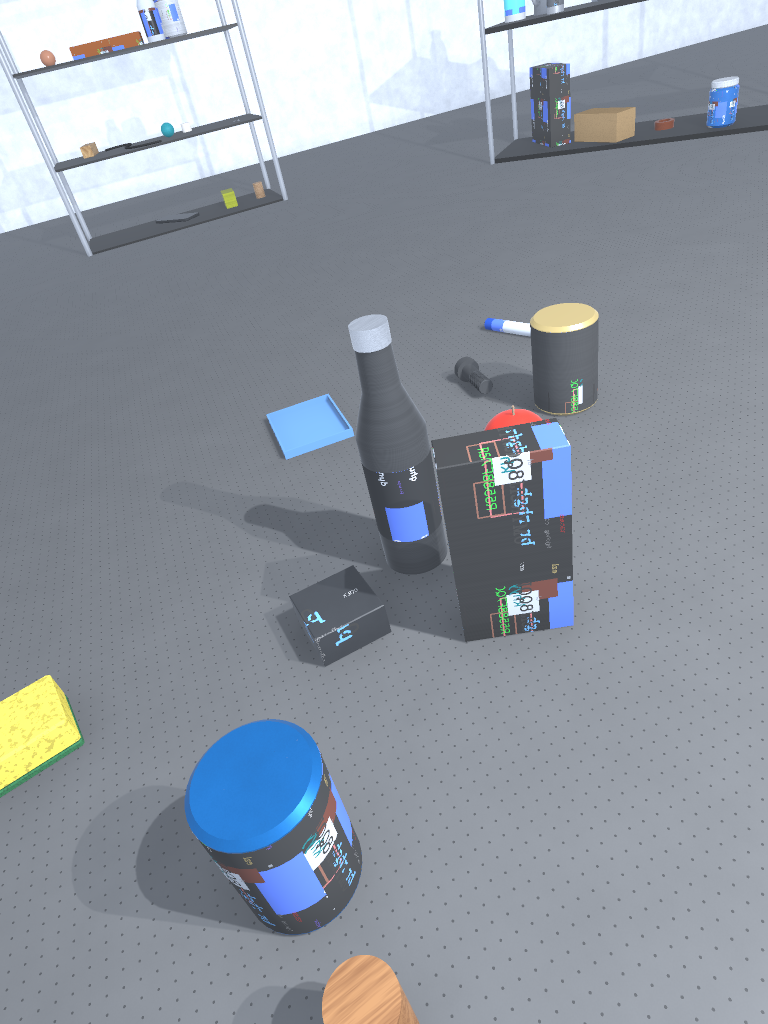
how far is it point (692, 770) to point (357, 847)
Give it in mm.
Around 215 millimetres.
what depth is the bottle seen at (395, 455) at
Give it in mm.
Around 516 millimetres.
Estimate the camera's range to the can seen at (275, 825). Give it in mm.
Around 313 millimetres.
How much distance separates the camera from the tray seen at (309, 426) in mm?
Around 852 millimetres.
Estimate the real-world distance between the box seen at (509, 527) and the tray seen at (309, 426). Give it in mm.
Around 460 millimetres.
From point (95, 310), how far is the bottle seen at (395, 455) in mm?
Around 1269 millimetres.
